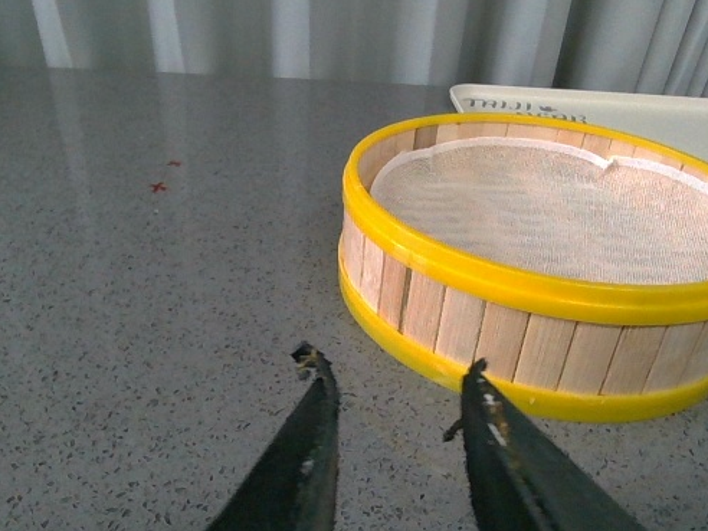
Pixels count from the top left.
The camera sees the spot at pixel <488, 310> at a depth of 224 mm.
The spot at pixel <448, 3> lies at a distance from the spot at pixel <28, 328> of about 585 mm.
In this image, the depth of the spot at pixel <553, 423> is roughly 238 mm.
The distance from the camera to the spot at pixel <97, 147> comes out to 485 mm.
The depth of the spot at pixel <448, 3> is 670 mm.
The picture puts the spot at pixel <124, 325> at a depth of 277 mm.
